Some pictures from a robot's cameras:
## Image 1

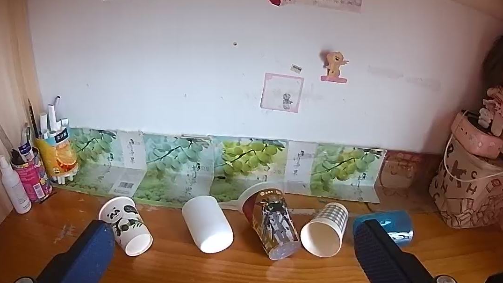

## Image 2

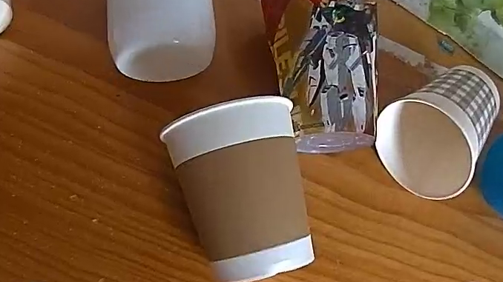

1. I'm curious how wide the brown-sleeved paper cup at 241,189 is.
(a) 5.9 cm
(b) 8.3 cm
(a)
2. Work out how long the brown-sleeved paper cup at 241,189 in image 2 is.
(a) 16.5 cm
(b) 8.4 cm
(b)
